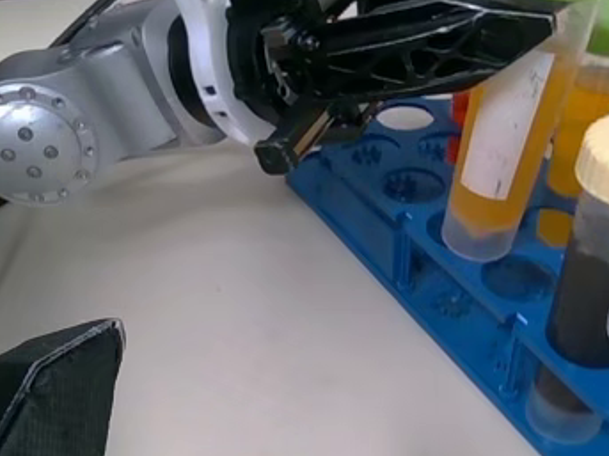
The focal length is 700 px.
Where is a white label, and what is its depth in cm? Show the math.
Location: (512, 93)
Edges: (477, 194), (523, 58)
Apparent size = √((523 - 477)² + (194 - 58)²) = 144 px
Real size ≈ 5.0 cm
Distance from the camera = focal length · real size / apparent size = 700 · 5.0 / 144 = 24.3 cm
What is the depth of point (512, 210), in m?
0.258
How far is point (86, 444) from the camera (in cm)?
8.3
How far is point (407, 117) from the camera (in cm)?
40.3
